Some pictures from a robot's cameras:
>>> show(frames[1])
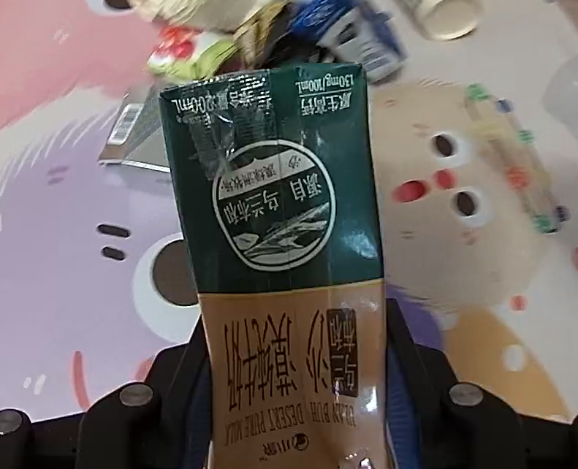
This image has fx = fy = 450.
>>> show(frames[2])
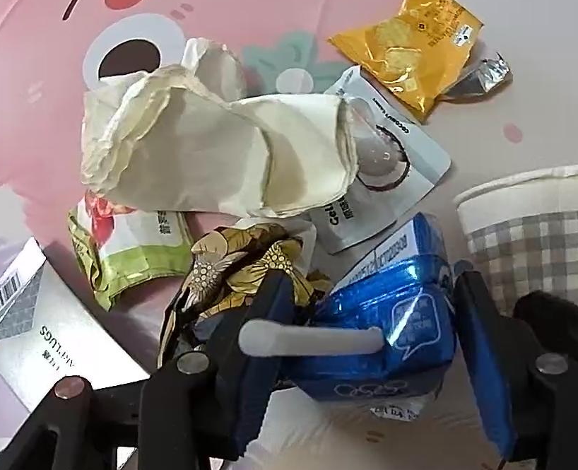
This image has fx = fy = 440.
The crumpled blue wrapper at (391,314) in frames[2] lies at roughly 10.4cm from the camera.
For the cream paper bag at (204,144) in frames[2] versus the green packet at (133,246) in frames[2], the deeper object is the green packet.
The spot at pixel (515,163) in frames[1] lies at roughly 29.4cm from the camera.
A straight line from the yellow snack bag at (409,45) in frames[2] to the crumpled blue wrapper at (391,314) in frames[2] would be 17.8cm long.
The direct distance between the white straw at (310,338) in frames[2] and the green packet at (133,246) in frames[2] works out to 10.3cm.
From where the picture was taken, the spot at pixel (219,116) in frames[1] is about 9.8cm away.
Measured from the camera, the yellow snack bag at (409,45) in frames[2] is 22.2cm away.
